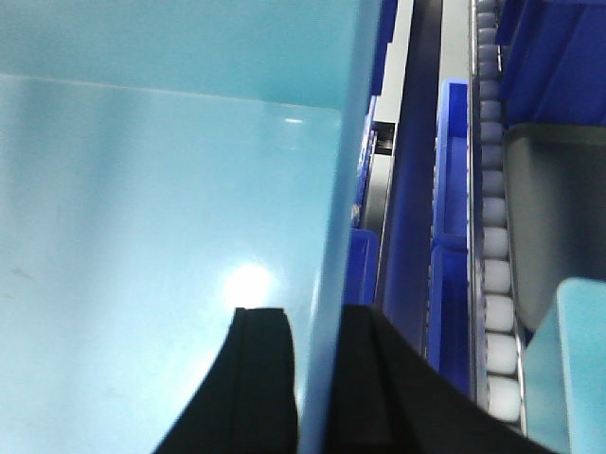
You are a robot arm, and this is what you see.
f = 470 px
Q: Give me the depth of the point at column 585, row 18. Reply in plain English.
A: I'd estimate 16 inches.
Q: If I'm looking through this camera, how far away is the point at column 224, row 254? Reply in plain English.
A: The camera is 9 inches from the point at column 224, row 254.
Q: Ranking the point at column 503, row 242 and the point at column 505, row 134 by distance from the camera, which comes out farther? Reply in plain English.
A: I'd go with the point at column 505, row 134.
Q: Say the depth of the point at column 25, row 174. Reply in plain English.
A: The point at column 25, row 174 sits about 9 inches away.
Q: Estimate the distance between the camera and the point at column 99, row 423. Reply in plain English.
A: I'd say 8 inches.
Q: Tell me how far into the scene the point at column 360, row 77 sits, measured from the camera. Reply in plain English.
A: It's 6 inches away.
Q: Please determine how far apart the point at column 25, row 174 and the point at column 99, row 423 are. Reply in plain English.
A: Around 5 inches, point to point.
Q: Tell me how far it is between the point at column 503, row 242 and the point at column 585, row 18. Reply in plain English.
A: approx 8 inches
